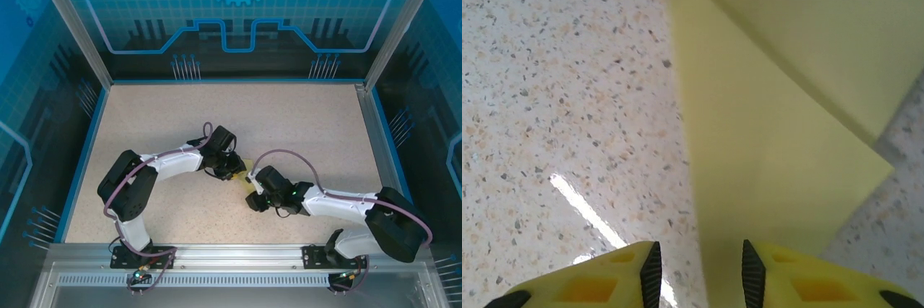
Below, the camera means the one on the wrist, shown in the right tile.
[request] What is the remaining forward travel for the fingers to reach the paper at <771, 150>? Round it.
[reply] 4 centimeters or so.
[request] Identify whether the paper at <771, 150> is left or right of the gripper in the image.
[reply] My answer: right.
[request] How far is the paper at <771, 150> displaced vertically from the end effector's aim, in the end effector frame? Round it.
[reply] 1 centimeter up in the wrist view.
